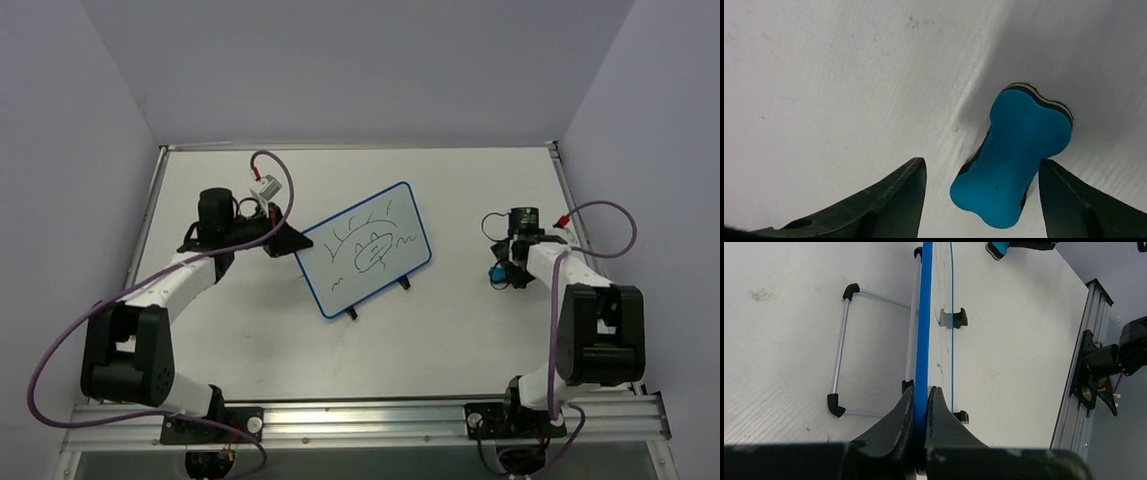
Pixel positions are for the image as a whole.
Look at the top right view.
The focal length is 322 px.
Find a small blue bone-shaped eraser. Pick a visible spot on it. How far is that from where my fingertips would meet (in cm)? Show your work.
Where the fingertips would meet: pixel (976, 161), depth ~ 14.9 cm
Small blue bone-shaped eraser: pixel (1012, 157), depth ~ 15.2 cm
Forward = object depth - fingertip depth = 15.2 - 14.9 = 0.3 cm
Right of the fingertips ~ 1.7 cm
Down from the fingertips ~ -0.1 cm
Total distance = sqrt(forward**2 + right**2 + down**2) = sqrt(0.3**2 + 1.7**2 + (-0.1)**2) = 1.7 cm
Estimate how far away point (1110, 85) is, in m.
0.149
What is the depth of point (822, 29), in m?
0.180
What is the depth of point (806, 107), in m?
0.201
